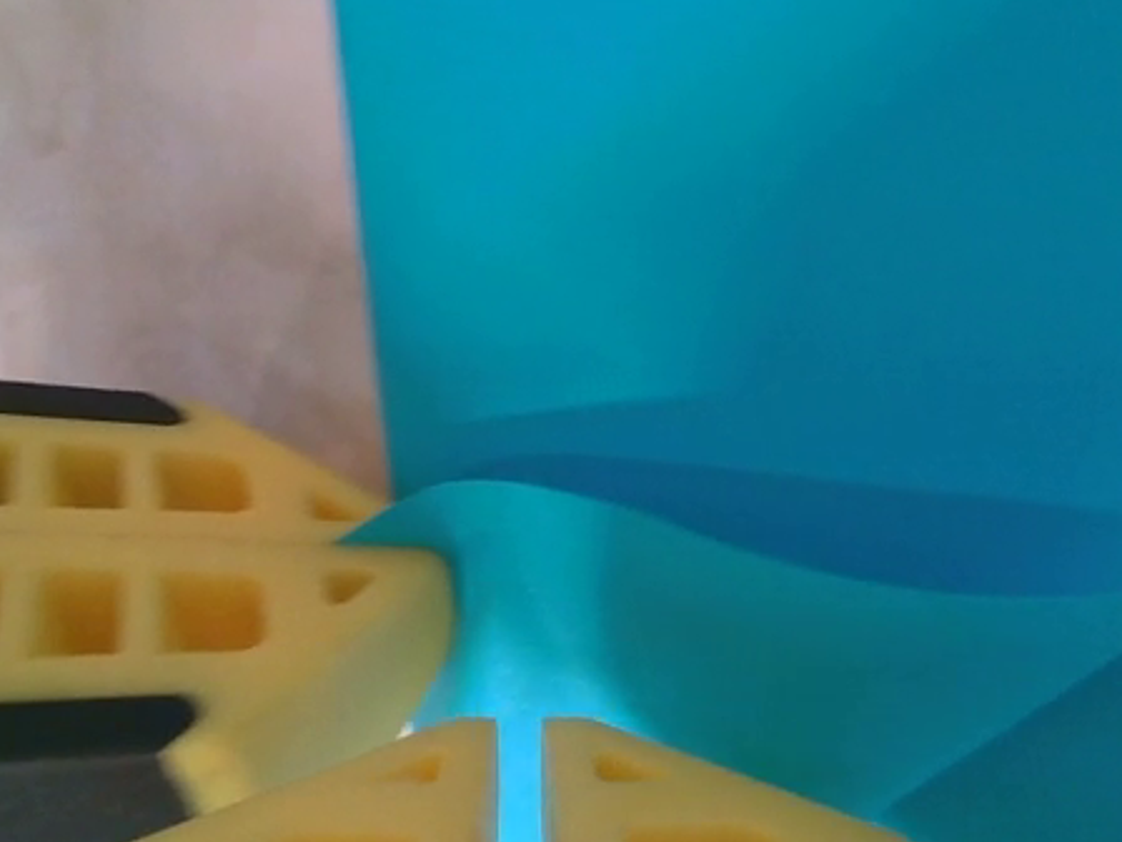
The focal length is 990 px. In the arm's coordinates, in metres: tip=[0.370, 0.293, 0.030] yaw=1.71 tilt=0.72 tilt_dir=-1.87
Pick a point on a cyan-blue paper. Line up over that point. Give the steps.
Cyan-blue paper: pixel (835, 144)
Going straight down, the gripper lands at: (592, 716)
Error right in the image ≈ 0.022 m
Error up in the image ≈ 0.056 m
Image right, in the arm's axes = (cos(yaw), sin(yaw)) = (cos(1.71), sin(1.71)) = (-0.139, 0.990)
Image up, in the arm's axes = (-sin(yaw), cos(yaw)) = (-0.990, -0.139)
Move = error right · image right + error up · image up = 0.022 · (-0.139, 0.990) + 0.056 · (-0.990, -0.139) = (-0.058, 0.014) m
New position = tip + move = (0.370, 0.293) + (-0.058, 0.014) = (0.312, 0.307) m
Length of the move = √((-0.058)² + 0.014²) = 0.060 m
Lined up already (within 0.02 m)? 0.060 ≥ 0.02, so no
